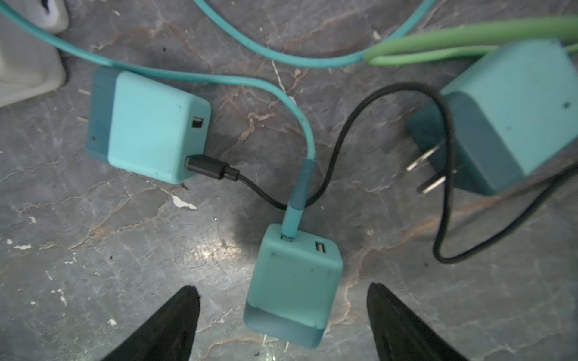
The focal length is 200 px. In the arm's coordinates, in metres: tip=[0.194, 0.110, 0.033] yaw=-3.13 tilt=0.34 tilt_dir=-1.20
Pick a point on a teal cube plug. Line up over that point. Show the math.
Teal cube plug: at (299, 266)
Going straight down, the gripper lands at: (280, 294)
Gap right in the picture ≈ 0.009 m
Gap up in the picture ≈ 0.015 m
Picture right, in the arm's axes = (cos(yaw), sin(yaw)) = (cos(-3.13), sin(-3.13)) = (-1.000, -0.012)
Picture up, in the arm's axes = (-sin(yaw), cos(yaw)) = (0.012, -1.000)
Move = gap right × picture right + gap up × picture up = 0.009 × (-1.000, -0.012) + 0.015 × (0.012, -1.000) = (-0.009, -0.015) m
Goal = tip + move = (0.194, 0.110) + (-0.009, -0.015) = (0.185, 0.095) m
Length of the move = √((-0.009)² + (-0.015)²) = 0.017 m
Lined up before moving (within 0.02 m)? 0.017 < 0.02, so yes
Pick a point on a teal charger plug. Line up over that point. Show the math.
Teal charger plug: at (149, 119)
Going straight down, the gripper lands at: (280, 294)
Gap right in the picture ≈ -0.056 m
Gap up in the picture ≈ 0.076 m
Picture right, in the arm's axes = (cos(yaw), sin(yaw)) = (cos(-3.13), sin(-3.13)) = (-1.000, -0.012)
Picture up, in the arm's axes = (-sin(yaw), cos(yaw)) = (0.012, -1.000)
Move = gap right × picture right + gap up × picture up = -0.056 × (-1.000, -0.012) + 0.076 × (0.012, -1.000) = (0.057, -0.075) m
Goal = tip + move = (0.194, 0.110) + (0.057, -0.075) = (0.251, 0.035) m
Length of the move = √(0.057² + (-0.075)²) = 0.094 m
Lined up before moving (within 0.02 m)? 0.094 ≥ 0.02, so no
